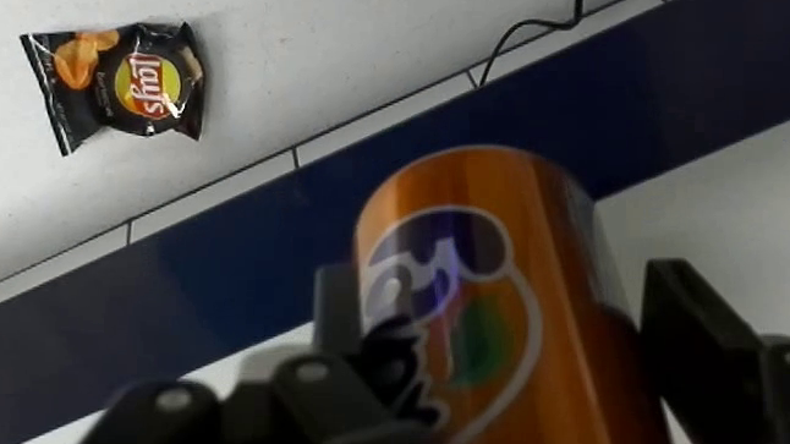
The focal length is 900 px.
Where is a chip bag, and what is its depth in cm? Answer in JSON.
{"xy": [118, 76], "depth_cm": 85.5}
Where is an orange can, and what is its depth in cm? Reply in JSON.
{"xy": [536, 403], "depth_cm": 13.8}
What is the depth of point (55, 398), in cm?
25.1
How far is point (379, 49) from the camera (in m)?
0.909
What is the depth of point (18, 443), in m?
0.243
